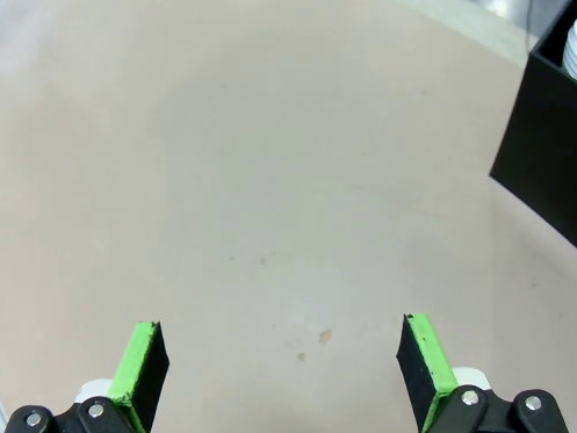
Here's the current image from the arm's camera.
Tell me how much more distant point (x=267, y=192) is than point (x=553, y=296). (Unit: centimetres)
Depth difference is 8.4 cm.

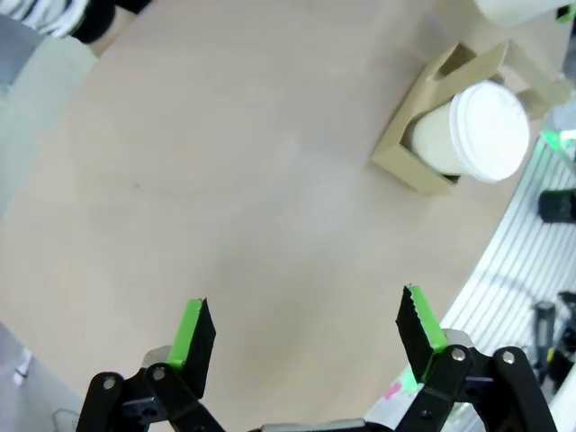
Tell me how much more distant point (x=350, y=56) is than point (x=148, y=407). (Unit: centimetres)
Depth difference is 31.2 cm.

